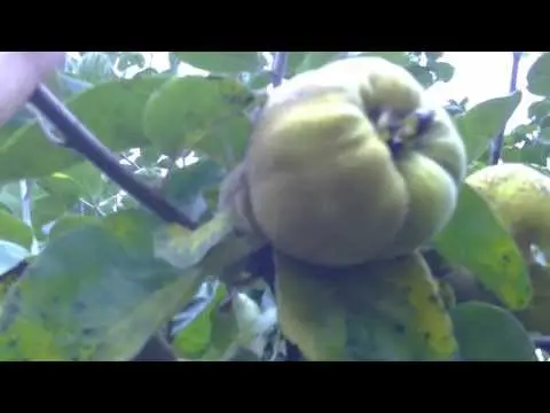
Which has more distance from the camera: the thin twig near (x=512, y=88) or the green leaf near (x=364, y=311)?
thin twig
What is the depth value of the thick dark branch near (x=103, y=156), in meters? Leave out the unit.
0.609
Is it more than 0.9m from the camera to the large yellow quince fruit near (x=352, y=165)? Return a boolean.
False
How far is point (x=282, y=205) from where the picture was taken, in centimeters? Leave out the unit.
58.2
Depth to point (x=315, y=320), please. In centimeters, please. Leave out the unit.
60.0
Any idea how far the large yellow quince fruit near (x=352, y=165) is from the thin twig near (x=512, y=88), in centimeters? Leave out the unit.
27.5
